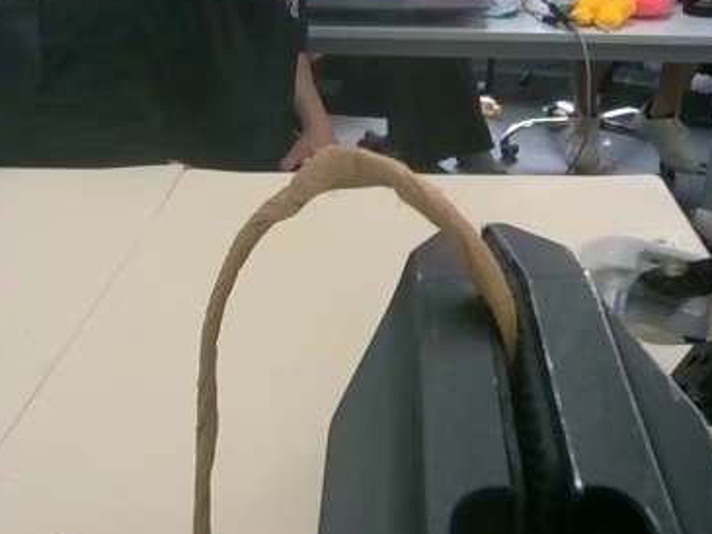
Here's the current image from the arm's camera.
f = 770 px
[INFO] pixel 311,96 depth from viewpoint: 1.062 metres
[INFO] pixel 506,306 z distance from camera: 0.072 metres
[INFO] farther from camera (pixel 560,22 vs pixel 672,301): pixel 560,22
